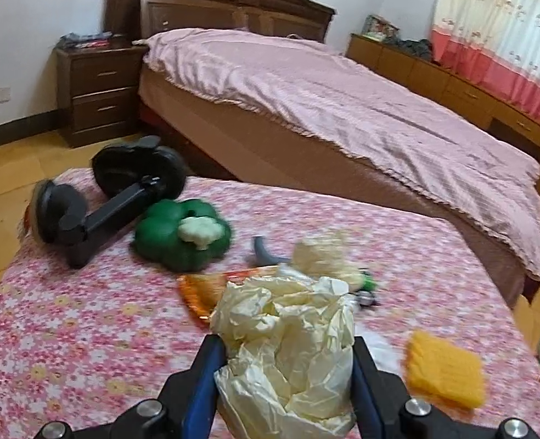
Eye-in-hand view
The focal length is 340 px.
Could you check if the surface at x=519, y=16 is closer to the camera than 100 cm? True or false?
false
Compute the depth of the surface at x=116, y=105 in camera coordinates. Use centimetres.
About 159.9 cm from the camera.
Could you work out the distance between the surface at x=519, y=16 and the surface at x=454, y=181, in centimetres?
They're about 299.5 cm apart.
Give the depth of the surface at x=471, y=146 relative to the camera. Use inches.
50.2 in from the camera.
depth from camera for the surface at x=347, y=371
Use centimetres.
It's 9.5 cm away.
